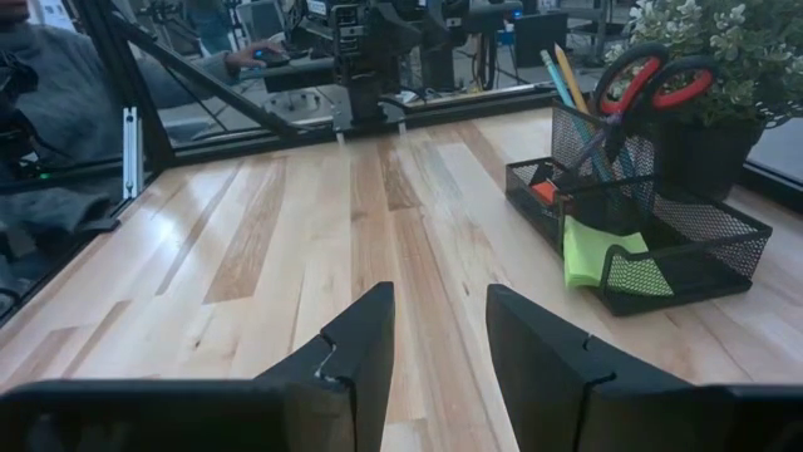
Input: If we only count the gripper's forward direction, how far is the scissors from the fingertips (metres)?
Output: 0.237
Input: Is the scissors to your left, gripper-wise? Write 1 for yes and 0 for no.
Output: 0
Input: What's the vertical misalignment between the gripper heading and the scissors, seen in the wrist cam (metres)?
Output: up 0.039
